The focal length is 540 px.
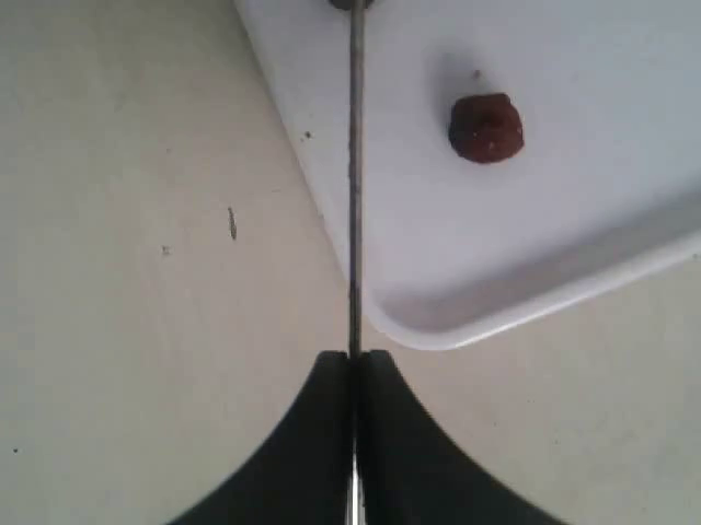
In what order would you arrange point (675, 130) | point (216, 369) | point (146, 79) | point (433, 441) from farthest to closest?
point (146, 79) → point (216, 369) → point (675, 130) → point (433, 441)

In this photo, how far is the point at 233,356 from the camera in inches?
8.65

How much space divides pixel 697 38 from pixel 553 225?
3.18 inches

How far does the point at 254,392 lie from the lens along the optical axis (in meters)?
0.216

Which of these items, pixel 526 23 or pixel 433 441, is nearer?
pixel 433 441

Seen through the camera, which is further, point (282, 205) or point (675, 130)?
point (282, 205)

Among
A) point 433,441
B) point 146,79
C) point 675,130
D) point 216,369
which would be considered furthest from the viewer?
point 146,79

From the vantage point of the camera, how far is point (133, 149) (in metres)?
0.244

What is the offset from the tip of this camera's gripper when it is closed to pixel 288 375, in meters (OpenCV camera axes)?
(-0.025, 0.020, 0.093)

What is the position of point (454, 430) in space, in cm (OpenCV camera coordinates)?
(3.8, 6.8, 19.5)

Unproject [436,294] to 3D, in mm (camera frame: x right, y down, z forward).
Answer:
(33, 20, 202)

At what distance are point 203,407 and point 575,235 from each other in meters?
0.158

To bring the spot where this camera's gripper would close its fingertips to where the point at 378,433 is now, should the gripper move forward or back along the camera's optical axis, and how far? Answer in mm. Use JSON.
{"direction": "back", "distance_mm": 36}

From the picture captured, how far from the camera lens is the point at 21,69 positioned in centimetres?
26.5

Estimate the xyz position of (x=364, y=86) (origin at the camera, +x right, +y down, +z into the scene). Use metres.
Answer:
(0.006, -0.062, 0.219)

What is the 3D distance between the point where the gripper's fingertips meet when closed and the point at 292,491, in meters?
0.053

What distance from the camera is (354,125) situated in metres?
0.218

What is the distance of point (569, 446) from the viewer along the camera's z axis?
0.185 metres

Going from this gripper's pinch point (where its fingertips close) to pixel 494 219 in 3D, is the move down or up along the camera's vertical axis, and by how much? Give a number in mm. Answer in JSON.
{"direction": "up", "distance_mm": 42}

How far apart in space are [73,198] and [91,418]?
0.321 feet

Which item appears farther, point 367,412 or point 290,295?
point 290,295

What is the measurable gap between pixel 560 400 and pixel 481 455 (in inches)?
1.32

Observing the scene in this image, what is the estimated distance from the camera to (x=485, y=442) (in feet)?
0.629

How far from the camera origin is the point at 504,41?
8.13 inches

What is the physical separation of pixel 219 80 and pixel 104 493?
18.1 cm

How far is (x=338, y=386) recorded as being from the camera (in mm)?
98

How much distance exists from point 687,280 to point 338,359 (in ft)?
0.447
